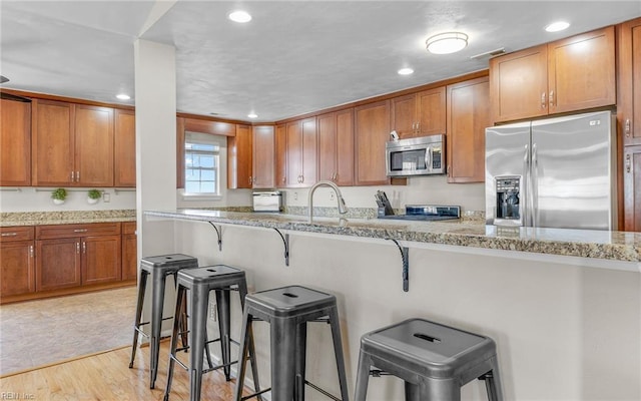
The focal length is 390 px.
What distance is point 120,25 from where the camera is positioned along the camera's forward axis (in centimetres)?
272

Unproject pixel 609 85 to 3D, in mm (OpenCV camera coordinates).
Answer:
(1987, -788, 2656)

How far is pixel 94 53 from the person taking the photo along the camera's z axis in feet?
10.6

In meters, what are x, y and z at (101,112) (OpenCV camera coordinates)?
(-2.78, -1.11, 4.90)

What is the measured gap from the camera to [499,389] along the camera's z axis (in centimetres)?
114

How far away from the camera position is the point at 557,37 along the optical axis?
285 cm

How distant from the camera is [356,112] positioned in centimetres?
489

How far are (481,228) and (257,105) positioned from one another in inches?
162

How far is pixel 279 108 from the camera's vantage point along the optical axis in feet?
17.1

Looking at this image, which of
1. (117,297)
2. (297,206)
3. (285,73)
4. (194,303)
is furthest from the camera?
(297,206)

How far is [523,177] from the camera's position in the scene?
2.92m

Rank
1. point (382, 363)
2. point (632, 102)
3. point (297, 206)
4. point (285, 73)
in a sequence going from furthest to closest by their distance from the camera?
point (297, 206) > point (285, 73) > point (632, 102) > point (382, 363)

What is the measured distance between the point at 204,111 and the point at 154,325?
3.62m

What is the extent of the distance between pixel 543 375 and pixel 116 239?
499 centimetres

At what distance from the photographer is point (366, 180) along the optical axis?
480 cm

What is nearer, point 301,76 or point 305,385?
point 305,385

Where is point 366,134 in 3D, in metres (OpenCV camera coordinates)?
(0.56, -0.81, 4.79)

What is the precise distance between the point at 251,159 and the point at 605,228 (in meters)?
4.76

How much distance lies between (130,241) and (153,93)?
2.72 metres

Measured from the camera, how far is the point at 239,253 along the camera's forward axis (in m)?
2.50

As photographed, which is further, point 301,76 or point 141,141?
point 301,76

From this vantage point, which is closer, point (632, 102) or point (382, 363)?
point (382, 363)

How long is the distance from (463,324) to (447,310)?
7 centimetres
